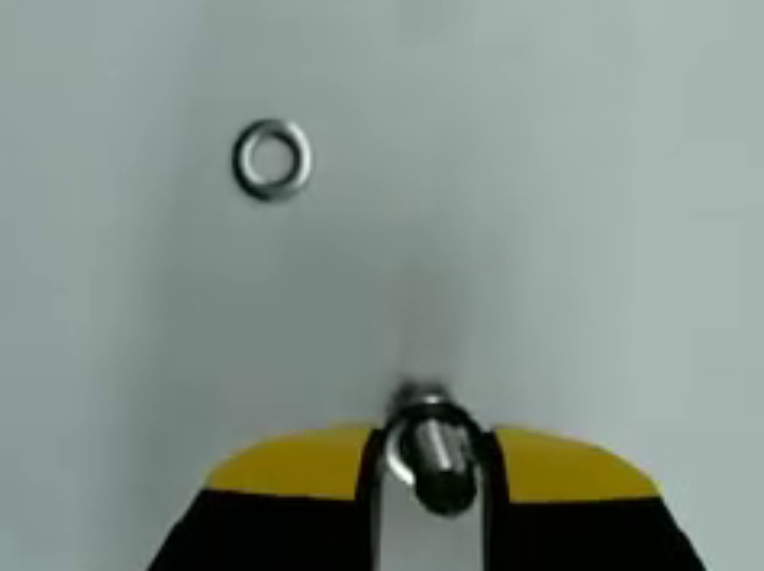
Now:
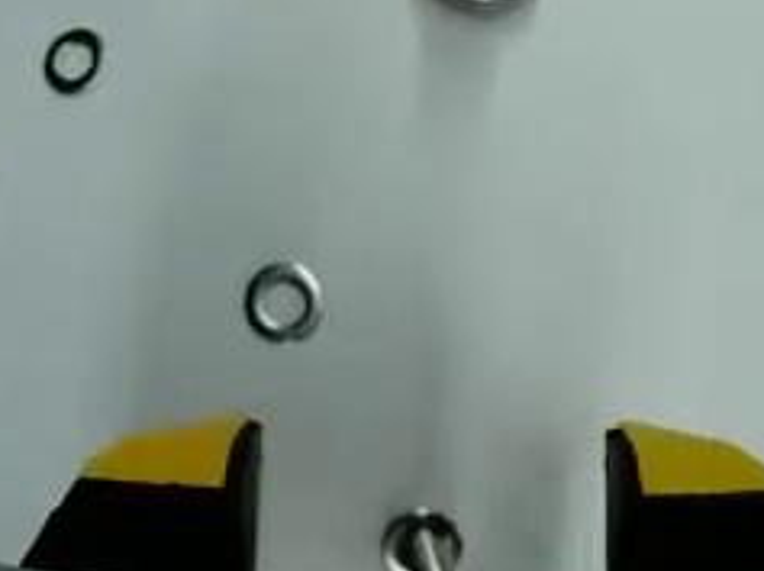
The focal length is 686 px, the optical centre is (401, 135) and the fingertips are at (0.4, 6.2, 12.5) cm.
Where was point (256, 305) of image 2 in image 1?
[243, 162]
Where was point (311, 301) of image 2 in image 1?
[300, 157]
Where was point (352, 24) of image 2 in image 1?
out of view
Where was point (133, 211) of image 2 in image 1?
[121, 79]
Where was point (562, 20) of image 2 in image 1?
out of view
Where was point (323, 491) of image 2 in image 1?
[316, 365]
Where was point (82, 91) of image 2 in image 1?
out of view
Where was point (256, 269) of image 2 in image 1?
[243, 126]
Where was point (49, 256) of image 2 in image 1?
[39, 130]
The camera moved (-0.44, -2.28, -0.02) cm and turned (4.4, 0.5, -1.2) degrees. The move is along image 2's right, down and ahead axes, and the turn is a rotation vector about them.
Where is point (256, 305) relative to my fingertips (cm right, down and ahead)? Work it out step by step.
Match in image 1: (243, 162)
Lens distortion: small
Corrected for the turn = (243, 162) rotated by (-4.4, -0.5, 1.2) degrees = (235, 212)
Disparity in y = 212 - 305 = -93 px
Pixels from centre = 212 - 135 = 77 px
Depth = (focal length * move down - pixels from centre * move ahead) / disparity = (686 * (-2.28) - 77 * (-0.02)) / (-93) = (-1564.08 - (-1.54)) / (-93) = -1562.54 / (-93) = 16.8 cm
Right of the camera ≈ -3.7 cm
Down from the camera ≈ 4.3 cm
From the fingertips = (right, down, depth) - fingertips = (-3.7, 4.3, 16.8) - (0.4, 6.2, 12.5) = (-4.1, -1.9, 4.3) cm
If I closed now, would that point be between the fingertips? no
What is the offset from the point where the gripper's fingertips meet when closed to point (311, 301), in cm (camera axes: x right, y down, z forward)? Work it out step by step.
Match in image 1: (300, 157)
Lens distortion: small
Corrected for the turn = (300, 157) rotated by (-4.4, -0.5, 1.2) degrees = (292, 208)
Disparity in y = 208 - 301 = -93 px
Pixels from centre = 208 - 135 = 73 px
Depth = (focal length * move down - pixels from centre * move ahead) / disparity = (686 * (-2.28) - 73 * (-0.02)) / (-93) = (-1564.08 - (-1.46)) / (-93) = -1562.62 / (-93) = 16.8 cm
Right of the camera ≈ -2.3 cm
Down from the camera ≈ 4.2 cm
From the fingertips = (right, down, depth) - fingertips = (-2.3, 4.2, 16.8) - (0.4, 6.2, 12.5) = (-2.7, -2.0, 4.3) cm
If I closed now, would that point be between the fingertips? no
